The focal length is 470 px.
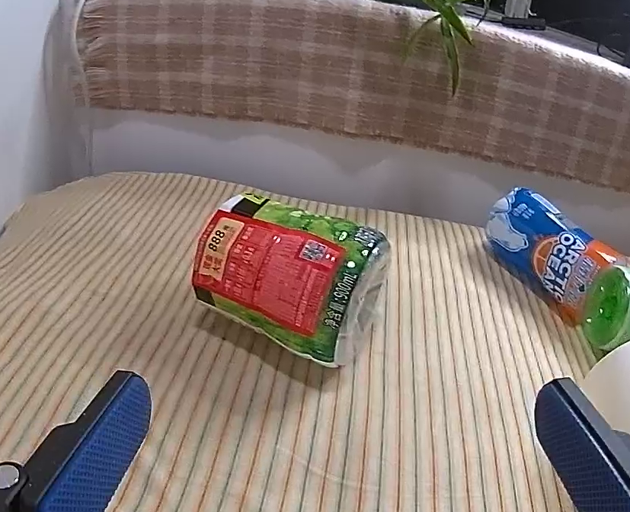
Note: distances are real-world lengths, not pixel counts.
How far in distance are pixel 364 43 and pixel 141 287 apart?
0.291 meters

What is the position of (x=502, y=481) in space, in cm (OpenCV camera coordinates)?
(9.9, 12.2, 21.8)

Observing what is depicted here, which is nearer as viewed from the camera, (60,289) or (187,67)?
(60,289)

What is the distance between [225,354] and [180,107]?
294 millimetres

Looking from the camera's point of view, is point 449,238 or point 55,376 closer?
point 55,376

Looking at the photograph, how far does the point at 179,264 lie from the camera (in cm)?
34.4

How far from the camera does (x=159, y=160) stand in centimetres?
49.3

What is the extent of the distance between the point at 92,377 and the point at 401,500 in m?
0.181

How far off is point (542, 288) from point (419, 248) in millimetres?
117

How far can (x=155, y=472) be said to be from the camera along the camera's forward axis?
0.202 m

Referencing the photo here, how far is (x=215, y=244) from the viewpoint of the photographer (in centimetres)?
26.2

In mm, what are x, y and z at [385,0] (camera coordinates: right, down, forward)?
(78, -294, 479)

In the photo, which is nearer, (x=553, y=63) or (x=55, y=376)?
(x=55, y=376)

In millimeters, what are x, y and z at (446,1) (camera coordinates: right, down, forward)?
(102, -201, 323)

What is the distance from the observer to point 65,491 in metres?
0.068

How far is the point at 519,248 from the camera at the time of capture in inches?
14.58

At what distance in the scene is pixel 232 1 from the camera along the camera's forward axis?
0.394 metres

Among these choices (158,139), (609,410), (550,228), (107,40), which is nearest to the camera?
(609,410)

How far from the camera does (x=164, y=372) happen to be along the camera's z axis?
25.6 centimetres

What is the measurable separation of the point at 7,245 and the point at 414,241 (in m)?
0.360

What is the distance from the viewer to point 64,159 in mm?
488

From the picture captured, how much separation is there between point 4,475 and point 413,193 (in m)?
0.465

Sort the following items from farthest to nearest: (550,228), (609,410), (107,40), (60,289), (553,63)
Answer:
(107,40) > (553,63) > (550,228) > (60,289) > (609,410)
